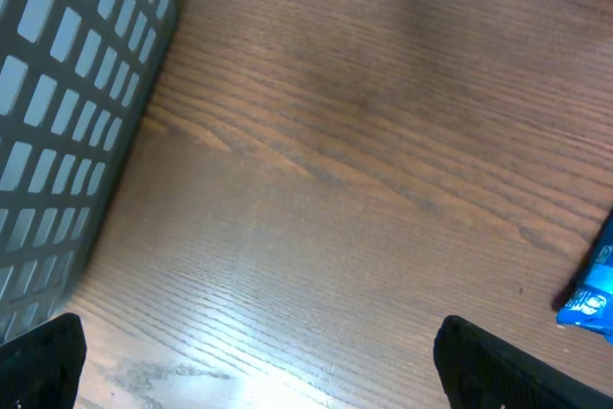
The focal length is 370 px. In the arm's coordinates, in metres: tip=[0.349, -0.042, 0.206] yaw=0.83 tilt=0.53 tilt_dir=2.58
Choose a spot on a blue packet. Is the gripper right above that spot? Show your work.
Blue packet: at (588, 311)
Going straight down, the gripper lands at: (281, 262)
Offset right in the image: about 0.224 m
Offset up in the image: about -0.031 m
Image right, in the arm's axes = (cos(yaw), sin(yaw)) = (cos(0.83), sin(0.83)) = (0.675, 0.738)
Image up, in the arm's axes = (-sin(yaw), cos(yaw)) = (-0.738, 0.675)
Move = offset right * image right + offset up * image up = 0.224 * (0.675, 0.738) + (-0.031) * (-0.738, 0.675) = (0.174, 0.144) m
Target = tip + move = (0.349, -0.042) + (0.174, 0.144) = (0.523, 0.102) m
Length of the move = sqrt(0.174^2 + 0.144^2) = 0.226 m
Lined up (within 0.02 m)? 0.226 >= 0.02, so no
